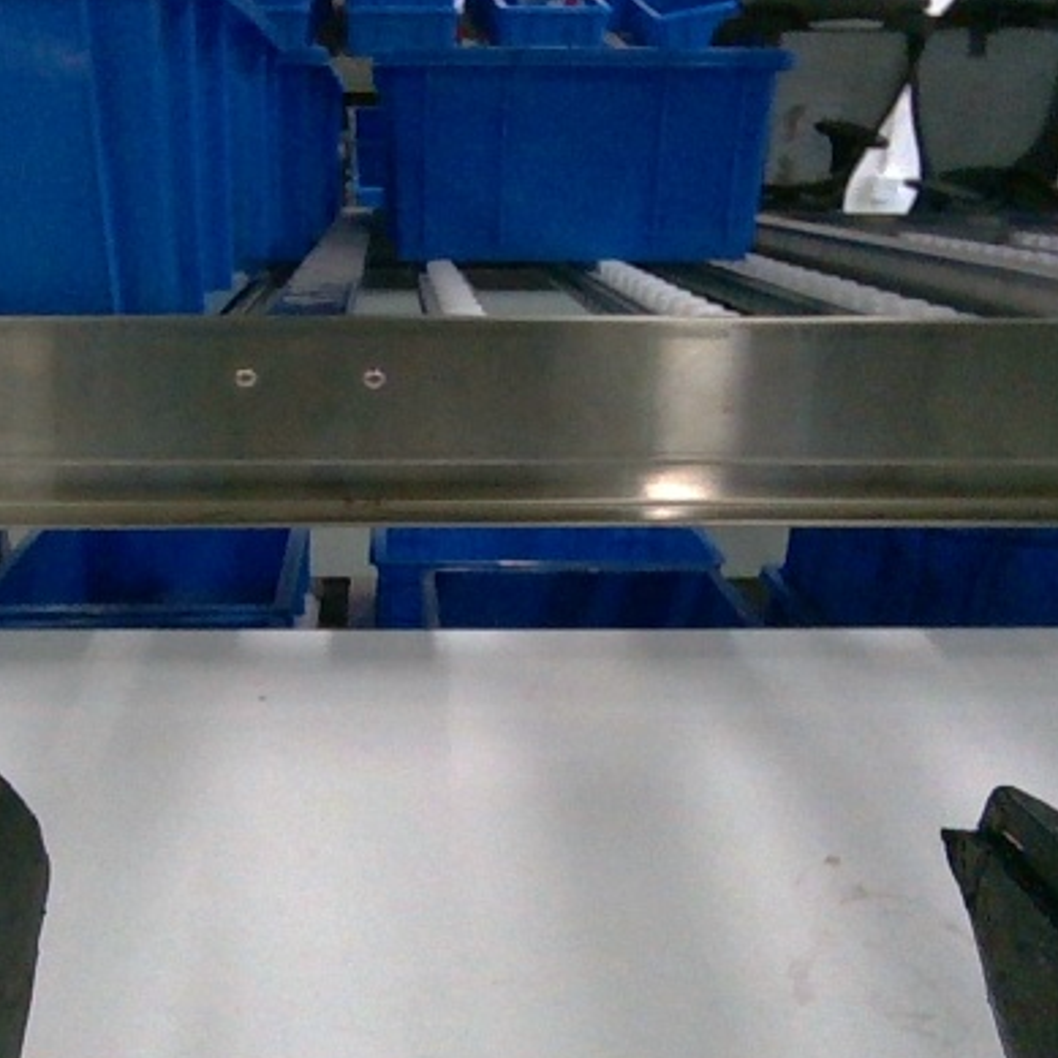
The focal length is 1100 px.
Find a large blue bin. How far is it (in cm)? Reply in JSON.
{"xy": [504, 178], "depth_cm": 95.1}
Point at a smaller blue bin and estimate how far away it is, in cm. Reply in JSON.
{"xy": [69, 577], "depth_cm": 153.4}
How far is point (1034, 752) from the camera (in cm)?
52.3
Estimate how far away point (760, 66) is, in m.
0.919
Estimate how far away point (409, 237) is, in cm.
97.5
